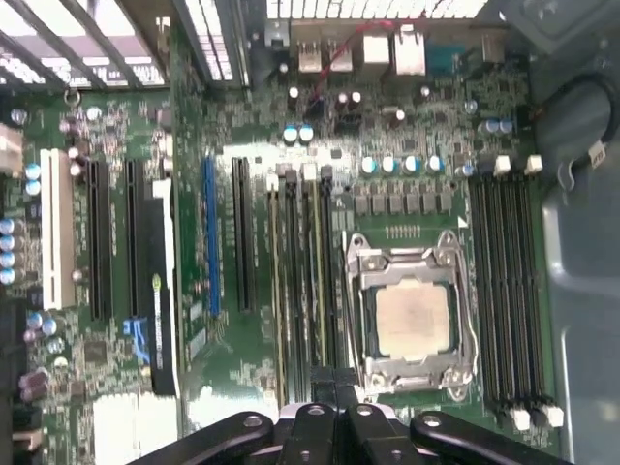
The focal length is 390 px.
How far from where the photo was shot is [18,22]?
0.160m

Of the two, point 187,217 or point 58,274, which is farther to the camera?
point 58,274

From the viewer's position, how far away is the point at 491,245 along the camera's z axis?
0.770 feet

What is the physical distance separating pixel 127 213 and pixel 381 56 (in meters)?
0.167

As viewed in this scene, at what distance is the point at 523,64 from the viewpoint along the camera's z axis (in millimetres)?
246

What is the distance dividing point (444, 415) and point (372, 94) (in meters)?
0.187

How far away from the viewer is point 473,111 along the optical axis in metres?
0.239

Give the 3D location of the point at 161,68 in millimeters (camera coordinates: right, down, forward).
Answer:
(-77, -89, 199)

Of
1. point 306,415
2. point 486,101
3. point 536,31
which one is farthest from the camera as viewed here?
point 486,101

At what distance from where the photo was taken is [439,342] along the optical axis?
224mm

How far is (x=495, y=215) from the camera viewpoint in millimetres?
234

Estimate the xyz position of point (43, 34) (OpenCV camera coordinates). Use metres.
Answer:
(-0.118, -0.091, 0.169)

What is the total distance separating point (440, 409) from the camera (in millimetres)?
229

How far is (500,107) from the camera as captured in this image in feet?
0.797

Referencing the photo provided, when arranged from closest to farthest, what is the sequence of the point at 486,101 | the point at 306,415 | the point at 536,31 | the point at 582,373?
the point at 306,415 < the point at 536,31 < the point at 582,373 < the point at 486,101

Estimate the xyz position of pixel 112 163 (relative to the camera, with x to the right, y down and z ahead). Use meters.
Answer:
(-0.114, -0.044, 0.222)

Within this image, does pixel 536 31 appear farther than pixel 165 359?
Yes

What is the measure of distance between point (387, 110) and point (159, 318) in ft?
0.569

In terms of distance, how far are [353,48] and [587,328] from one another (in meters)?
0.206

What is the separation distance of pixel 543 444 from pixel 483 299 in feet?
0.318

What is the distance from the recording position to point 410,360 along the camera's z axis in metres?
0.223

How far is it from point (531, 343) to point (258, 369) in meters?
0.166

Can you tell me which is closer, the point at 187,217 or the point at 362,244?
the point at 187,217
